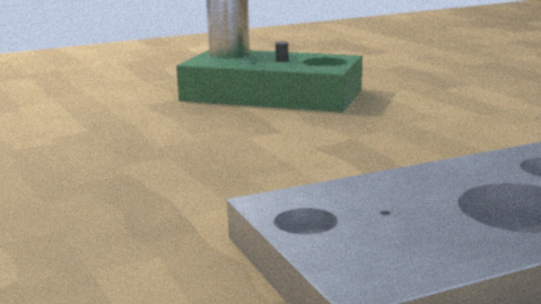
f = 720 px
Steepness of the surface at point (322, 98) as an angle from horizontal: 90 deg
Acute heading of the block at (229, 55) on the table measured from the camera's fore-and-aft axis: 72 deg
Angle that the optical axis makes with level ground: 19 deg
